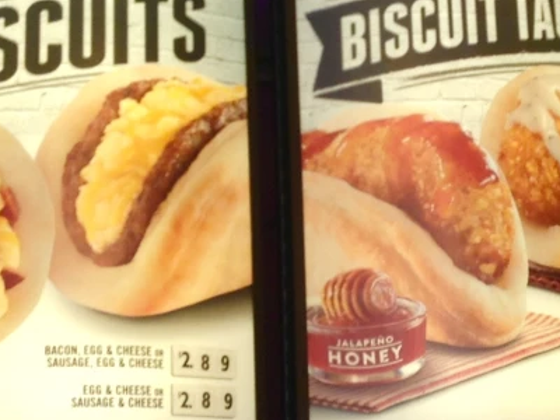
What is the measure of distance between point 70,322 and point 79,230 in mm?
124

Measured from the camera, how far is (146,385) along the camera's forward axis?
1628 mm

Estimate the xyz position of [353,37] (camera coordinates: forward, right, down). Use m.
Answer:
(1.87, 0.11, -0.25)

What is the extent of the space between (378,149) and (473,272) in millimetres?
213

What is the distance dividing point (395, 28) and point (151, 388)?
63 cm

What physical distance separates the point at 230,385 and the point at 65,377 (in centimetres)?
21

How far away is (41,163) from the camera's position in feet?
5.63

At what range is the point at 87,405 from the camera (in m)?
1.60

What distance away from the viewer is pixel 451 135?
1.82m

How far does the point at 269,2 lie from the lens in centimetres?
224

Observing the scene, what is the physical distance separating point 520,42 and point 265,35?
475 millimetres

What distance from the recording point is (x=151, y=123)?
69.2 inches

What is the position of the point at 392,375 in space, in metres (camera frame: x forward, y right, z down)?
(1.70, 0.15, 0.21)

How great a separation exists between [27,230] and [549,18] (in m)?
0.81

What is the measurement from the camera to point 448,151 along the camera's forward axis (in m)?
1.80

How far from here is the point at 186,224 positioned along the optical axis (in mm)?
1734

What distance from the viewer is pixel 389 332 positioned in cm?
172

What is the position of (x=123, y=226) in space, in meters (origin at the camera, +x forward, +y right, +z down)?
(1.71, -0.20, 0.02)
